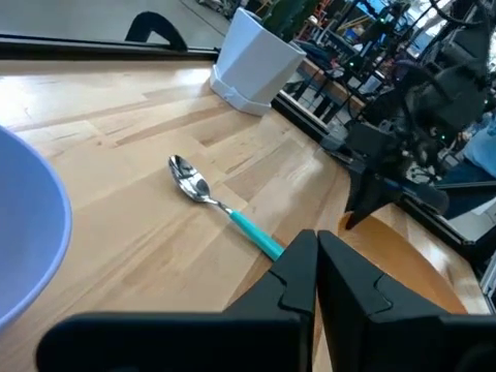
The bowl seen at (13,205) would fall on which page of a book spread, left or right, if the image is printed as-is?
(1) left
(2) right
1
To make the centring error on the bowl seen at (13,205) worse, should the camera be rotated right or left?
(1) left
(2) right
2
With the picture turned half a revolution, where would the gripper lie relative to the teal-handled metal spoon seen at (188,179), left or right?
(1) left
(2) right
1
